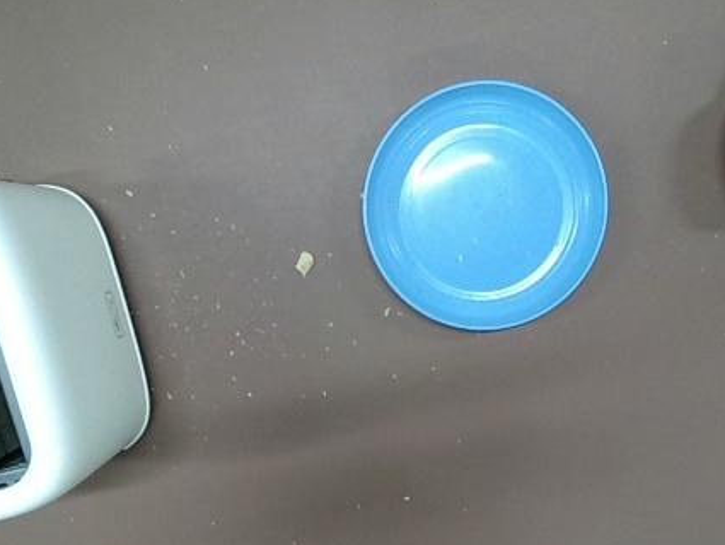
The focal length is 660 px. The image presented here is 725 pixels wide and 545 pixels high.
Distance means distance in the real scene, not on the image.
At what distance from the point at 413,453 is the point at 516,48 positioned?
0.351m

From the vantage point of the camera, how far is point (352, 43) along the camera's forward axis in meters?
0.554

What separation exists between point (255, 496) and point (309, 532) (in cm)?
5.9

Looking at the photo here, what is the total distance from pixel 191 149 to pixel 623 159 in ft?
1.180

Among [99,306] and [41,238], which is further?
[99,306]

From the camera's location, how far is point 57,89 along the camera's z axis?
1.839 ft

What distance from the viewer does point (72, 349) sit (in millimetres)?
445

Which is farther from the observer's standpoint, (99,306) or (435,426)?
(435,426)

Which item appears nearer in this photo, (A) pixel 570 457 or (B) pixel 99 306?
(B) pixel 99 306

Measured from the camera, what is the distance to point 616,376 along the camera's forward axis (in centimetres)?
56.4

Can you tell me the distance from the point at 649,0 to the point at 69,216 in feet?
1.607

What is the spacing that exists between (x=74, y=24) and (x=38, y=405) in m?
0.320

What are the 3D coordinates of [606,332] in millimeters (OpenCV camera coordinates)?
(211, 52, 562)

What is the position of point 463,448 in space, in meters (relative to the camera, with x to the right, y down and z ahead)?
(0.089, 0.155, 0.570)

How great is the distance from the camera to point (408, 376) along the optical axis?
0.568 m

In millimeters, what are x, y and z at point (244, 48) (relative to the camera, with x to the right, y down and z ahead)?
(-96, -181, 556)

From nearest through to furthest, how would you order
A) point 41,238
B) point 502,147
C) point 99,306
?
1. point 41,238
2. point 99,306
3. point 502,147

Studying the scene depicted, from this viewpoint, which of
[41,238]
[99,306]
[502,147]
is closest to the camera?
[41,238]

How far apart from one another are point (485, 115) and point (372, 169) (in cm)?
10.1

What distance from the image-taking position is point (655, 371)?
563 millimetres

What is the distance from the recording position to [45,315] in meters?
0.425

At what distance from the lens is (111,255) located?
21.63 inches

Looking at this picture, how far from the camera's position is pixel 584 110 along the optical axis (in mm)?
554
